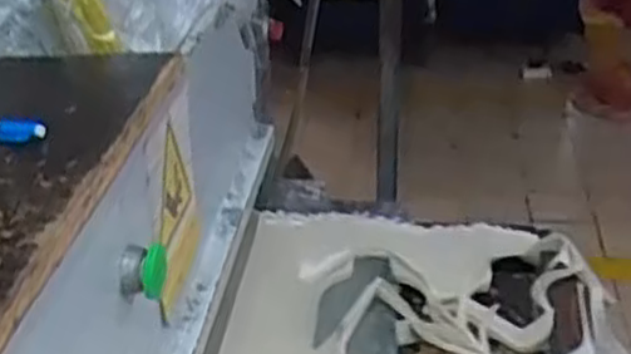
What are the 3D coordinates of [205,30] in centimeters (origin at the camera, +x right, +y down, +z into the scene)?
(-10.9, -14.4, 90.1)

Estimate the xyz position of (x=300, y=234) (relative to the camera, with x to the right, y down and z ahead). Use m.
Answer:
(-0.018, 0.067, 1.088)

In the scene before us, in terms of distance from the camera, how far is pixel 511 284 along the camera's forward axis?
993 millimetres

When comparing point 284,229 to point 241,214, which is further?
point 284,229

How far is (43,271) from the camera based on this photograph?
0.479m

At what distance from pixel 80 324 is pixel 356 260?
436 millimetres

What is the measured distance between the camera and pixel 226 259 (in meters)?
0.891

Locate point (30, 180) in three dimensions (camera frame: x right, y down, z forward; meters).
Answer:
(-0.176, 0.002, 0.561)

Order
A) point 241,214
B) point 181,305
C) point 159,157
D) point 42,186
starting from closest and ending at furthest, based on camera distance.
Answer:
point 42,186, point 159,157, point 181,305, point 241,214

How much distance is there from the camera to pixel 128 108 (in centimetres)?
65.2

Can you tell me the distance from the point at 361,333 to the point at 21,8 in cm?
48.0

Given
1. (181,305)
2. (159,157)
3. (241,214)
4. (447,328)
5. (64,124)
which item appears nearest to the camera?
(64,124)

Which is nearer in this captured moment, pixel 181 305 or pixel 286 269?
pixel 181 305

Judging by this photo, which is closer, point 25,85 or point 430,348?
point 25,85

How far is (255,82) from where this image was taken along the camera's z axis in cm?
114.3

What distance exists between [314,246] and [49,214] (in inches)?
22.91

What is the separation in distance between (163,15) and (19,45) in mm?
182

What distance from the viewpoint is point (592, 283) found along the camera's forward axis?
3.127 feet

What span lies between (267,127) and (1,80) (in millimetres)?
443

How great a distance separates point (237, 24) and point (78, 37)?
217mm

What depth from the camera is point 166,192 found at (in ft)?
2.439

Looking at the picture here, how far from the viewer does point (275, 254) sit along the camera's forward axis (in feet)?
3.492

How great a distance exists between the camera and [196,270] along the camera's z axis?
837 millimetres
